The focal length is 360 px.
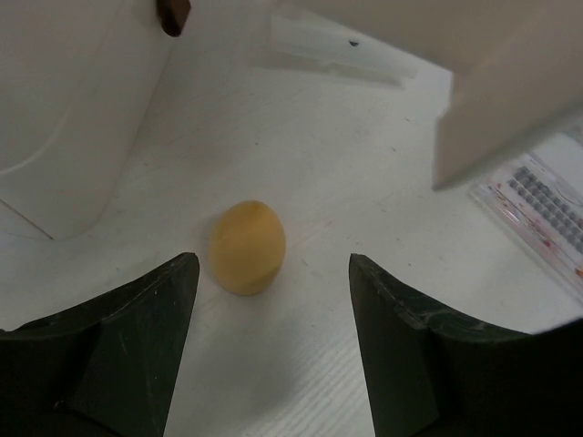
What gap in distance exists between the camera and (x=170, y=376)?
117 mm

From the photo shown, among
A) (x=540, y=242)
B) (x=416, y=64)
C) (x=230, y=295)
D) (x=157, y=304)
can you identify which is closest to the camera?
(x=157, y=304)

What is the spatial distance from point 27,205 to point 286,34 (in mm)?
182

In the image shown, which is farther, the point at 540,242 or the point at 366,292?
the point at 540,242

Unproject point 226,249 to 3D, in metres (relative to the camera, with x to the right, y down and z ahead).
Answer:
(-0.028, 0.013, 0.170)

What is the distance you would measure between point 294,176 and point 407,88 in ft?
0.41

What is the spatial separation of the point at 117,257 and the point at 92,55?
0.323 feet

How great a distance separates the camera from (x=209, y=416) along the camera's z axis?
0.565 ft

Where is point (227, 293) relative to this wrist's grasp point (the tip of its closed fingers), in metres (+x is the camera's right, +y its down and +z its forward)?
(-0.026, 0.022, 0.044)

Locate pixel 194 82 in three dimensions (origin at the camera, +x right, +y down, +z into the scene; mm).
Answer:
(-59, -91, 232)

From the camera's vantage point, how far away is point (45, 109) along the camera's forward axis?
0.11 meters

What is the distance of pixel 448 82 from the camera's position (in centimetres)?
28.5

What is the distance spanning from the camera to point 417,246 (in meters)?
0.23

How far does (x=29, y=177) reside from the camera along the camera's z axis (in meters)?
0.13

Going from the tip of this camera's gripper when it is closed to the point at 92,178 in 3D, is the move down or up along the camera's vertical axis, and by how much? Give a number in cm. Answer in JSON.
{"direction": "up", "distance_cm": 3.7}

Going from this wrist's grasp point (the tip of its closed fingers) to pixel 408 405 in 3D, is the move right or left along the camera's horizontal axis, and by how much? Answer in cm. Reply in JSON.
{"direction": "right", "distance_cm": 3.3}

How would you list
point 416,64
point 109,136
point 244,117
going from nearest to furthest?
point 109,136 < point 244,117 < point 416,64

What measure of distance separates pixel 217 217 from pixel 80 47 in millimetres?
106

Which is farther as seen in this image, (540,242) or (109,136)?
(540,242)

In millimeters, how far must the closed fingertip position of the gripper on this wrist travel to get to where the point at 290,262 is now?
59

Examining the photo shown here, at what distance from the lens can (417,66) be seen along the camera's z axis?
28.3cm

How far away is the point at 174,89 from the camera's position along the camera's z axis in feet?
0.74

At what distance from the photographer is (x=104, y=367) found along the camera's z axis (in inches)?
2.95

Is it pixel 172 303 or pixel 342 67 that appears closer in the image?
pixel 172 303

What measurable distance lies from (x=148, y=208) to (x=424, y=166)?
0.608 feet

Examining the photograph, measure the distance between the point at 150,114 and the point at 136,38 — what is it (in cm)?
5.3

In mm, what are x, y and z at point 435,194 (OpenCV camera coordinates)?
(105, -19, 246)
